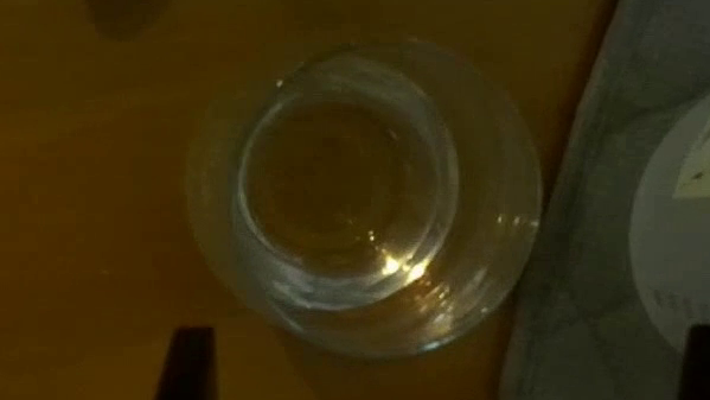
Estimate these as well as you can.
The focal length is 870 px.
- If I'm looking through this camera, how far away is the spot at pixel [596, 81] (mm)?
- 304 mm
- If I'm looking through this camera, how far away is the spot at pixel [689, 216] (mm)?
- 257 mm
- If I'm looking through this camera, how far away is the spot at pixel [8, 362] (mm)?
- 283 mm
- If I'm looking through this camera, how far away is the spot at pixel [121, 233] (mm)?
- 287 mm
- If I'm looking through this camera, how far away is the spot at pixel [365, 273] (mm)?
- 300 mm
- If I'm looking through this camera, how far away is the spot at pixel [509, 374] (mm)?
- 310 mm
